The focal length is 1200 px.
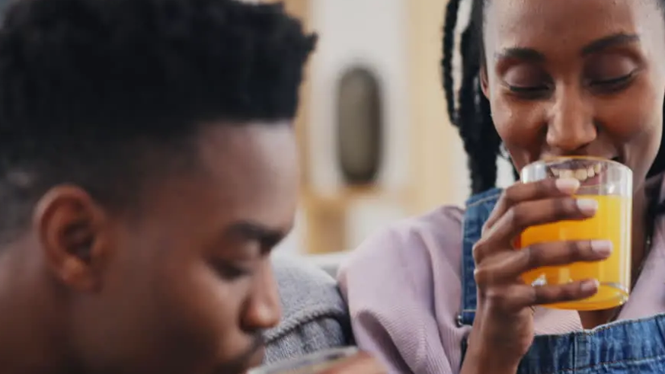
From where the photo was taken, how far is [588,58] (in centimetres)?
151

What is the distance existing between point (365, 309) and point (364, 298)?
2cm

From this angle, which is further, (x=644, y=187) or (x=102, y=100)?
(x=644, y=187)

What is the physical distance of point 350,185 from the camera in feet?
13.8

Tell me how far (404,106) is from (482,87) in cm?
277

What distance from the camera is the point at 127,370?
1.05m

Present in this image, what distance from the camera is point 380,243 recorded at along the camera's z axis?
1699 millimetres

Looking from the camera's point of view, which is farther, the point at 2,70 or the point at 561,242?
the point at 561,242

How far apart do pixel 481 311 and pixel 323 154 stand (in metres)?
3.32

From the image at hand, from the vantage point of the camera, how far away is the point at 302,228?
15.1ft

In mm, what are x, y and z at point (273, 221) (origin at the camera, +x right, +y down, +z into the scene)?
(-52, 31, 1071)

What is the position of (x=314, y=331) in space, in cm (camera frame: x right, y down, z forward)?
(-2, 20, 163)

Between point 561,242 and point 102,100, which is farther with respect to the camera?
point 561,242

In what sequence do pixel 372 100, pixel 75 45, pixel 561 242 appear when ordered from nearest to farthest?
pixel 75 45
pixel 561 242
pixel 372 100

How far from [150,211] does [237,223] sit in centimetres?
8

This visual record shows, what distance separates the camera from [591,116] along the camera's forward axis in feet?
4.94

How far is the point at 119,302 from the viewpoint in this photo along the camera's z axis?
1.03 meters

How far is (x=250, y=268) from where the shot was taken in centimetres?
106

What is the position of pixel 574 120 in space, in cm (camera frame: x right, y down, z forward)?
(30, -8, 149)

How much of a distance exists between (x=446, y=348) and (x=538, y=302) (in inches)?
10.1

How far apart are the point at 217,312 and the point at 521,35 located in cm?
68

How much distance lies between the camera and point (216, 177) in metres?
1.04

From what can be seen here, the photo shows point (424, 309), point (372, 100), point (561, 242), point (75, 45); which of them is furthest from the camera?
point (372, 100)
